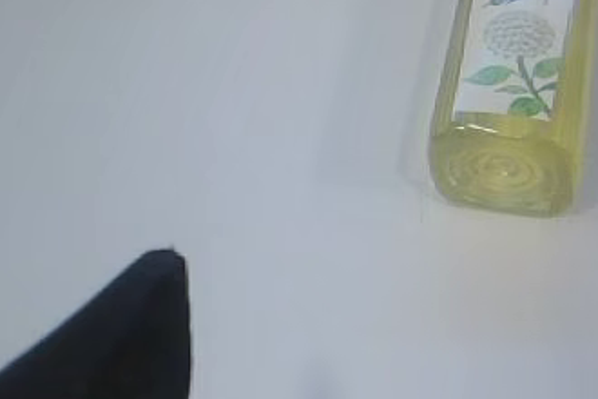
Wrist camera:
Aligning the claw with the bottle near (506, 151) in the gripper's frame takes 4.0 centimeters right and 7.8 centimeters down.
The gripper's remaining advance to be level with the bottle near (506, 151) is 21.2 centimeters.
